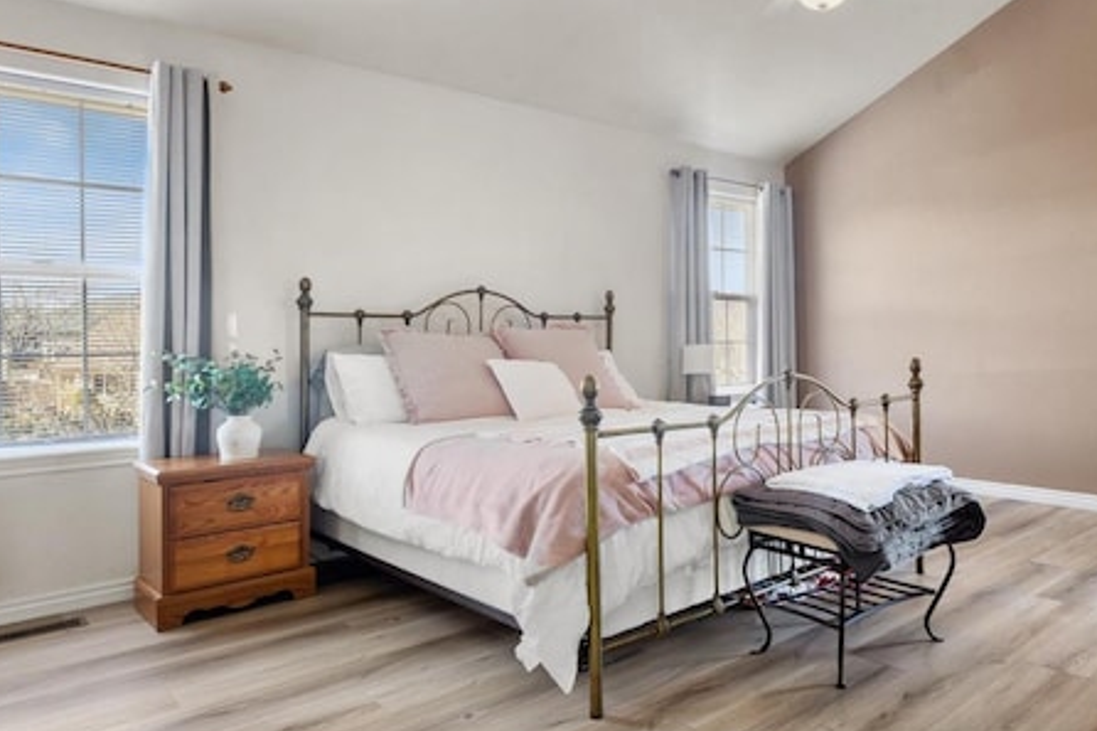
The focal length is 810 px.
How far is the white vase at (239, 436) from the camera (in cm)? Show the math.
Edges: (239, 415), (239, 462)
True span ≈ 19.0 cm
Span in pixels = 462 - 415 = 47 px
Distance = focal length * true span / span in pixels = 810 * 19.0 / 47 = 327.4 cm
